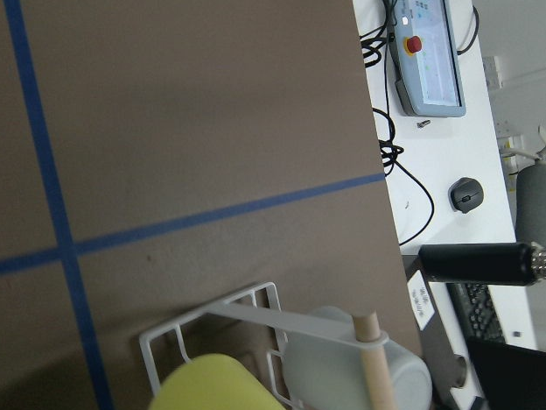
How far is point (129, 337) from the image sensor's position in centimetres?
30.6

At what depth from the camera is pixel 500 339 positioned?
919 millimetres

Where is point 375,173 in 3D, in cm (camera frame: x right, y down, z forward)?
(13.5, -4.1, 53.0)

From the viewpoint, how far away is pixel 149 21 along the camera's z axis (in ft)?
1.115

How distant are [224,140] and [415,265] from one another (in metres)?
0.402

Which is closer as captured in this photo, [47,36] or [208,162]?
[47,36]

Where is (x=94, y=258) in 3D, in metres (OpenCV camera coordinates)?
(-0.130, 0.039, 0.296)

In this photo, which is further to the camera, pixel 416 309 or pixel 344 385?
pixel 416 309

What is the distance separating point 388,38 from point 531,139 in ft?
5.773

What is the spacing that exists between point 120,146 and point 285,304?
8.56 inches

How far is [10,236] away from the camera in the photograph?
263 millimetres

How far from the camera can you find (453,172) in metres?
0.893

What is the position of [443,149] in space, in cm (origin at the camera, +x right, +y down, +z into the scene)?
(36.8, -12.0, 87.3)

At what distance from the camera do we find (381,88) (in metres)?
0.735

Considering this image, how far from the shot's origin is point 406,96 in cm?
75.8

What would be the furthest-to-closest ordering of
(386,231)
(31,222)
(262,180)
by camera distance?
(386,231) > (262,180) > (31,222)

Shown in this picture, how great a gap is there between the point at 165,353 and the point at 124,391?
0.038 meters

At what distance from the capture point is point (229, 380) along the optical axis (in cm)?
22.9

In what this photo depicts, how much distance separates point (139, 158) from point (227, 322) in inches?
6.33

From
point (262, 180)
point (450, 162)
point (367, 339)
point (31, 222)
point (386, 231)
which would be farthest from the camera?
point (450, 162)

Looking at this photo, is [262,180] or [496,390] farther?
[496,390]

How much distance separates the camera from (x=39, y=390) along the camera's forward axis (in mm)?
265

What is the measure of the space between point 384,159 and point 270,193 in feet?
0.961
